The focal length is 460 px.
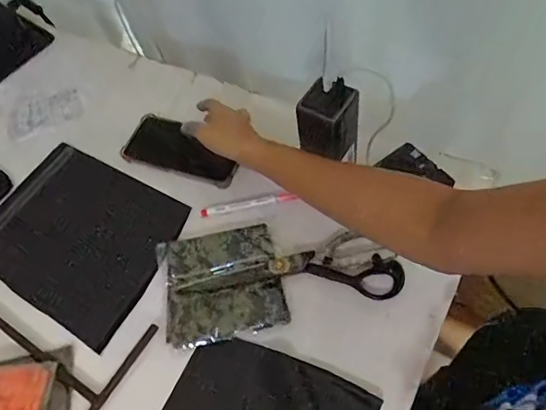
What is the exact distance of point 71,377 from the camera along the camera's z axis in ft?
1.58

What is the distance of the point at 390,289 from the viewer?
48.4cm

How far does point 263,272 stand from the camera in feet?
1.66

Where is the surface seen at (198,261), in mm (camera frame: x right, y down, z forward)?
(-86, 65, 528)

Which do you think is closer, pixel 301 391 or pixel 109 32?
pixel 301 391

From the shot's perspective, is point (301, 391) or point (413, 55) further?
point (413, 55)

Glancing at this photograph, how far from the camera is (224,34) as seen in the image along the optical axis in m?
0.97

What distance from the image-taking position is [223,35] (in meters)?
0.97

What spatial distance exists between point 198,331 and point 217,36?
706 millimetres

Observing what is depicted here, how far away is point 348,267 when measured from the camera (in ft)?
1.65

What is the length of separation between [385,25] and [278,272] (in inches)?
16.68

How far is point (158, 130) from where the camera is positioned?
638mm

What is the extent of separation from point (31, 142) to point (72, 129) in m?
0.07

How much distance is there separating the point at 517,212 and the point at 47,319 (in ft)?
1.62

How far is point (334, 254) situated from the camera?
50.5 centimetres

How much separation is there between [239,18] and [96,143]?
420 mm

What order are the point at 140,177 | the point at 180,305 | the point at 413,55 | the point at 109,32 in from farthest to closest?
the point at 109,32 > the point at 413,55 > the point at 140,177 > the point at 180,305

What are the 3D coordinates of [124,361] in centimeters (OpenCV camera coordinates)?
(-15.8, 16.6, 48.6)

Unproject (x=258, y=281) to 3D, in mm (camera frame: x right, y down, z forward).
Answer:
(-16, 84, 500)

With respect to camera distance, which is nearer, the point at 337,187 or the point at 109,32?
the point at 337,187

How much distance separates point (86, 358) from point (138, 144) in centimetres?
29.1

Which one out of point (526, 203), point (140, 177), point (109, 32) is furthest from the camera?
point (109, 32)

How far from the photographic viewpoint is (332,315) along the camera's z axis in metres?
0.48
